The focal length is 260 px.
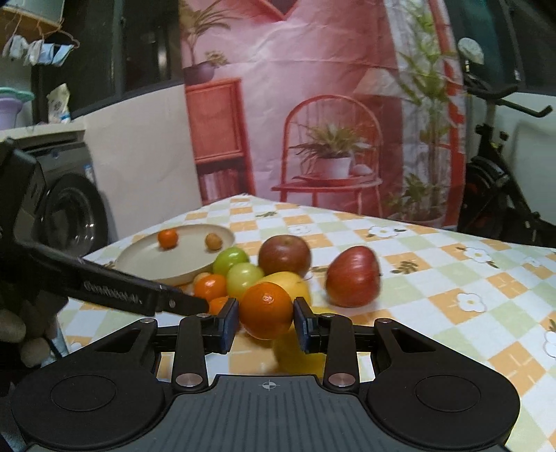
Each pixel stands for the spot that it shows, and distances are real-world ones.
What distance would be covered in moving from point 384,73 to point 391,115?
187 millimetres

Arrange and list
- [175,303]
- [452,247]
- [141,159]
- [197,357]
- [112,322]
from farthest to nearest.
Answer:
[141,159] > [452,247] > [112,322] > [175,303] > [197,357]

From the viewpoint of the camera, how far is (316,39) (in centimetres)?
74.7

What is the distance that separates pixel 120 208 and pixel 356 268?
1.377 metres

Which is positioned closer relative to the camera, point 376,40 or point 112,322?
point 112,322

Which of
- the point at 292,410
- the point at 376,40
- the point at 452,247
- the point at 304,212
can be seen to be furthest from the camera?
the point at 376,40

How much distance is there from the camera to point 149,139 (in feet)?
3.747

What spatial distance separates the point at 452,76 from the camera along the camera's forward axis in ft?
2.570

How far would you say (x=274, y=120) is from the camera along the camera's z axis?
2.878 ft

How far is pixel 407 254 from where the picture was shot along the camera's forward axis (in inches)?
13.74

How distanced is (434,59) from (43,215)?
178.1 cm

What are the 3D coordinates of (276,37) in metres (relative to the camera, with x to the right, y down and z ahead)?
(0.039, -0.766, 0.741)

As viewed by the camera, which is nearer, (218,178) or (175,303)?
(175,303)

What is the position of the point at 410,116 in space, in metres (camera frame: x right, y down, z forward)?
(0.617, -0.535, 0.881)

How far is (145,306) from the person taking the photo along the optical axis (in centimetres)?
14.4

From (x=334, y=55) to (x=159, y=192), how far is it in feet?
3.439

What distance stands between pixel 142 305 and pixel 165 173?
1224mm

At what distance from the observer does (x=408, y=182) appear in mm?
999

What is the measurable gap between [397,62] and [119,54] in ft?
4.827

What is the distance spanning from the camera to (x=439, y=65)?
767mm

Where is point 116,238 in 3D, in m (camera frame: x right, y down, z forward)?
(-0.869, -0.026, 1.339)

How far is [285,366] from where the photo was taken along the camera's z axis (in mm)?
170

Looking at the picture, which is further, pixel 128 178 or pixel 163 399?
pixel 128 178
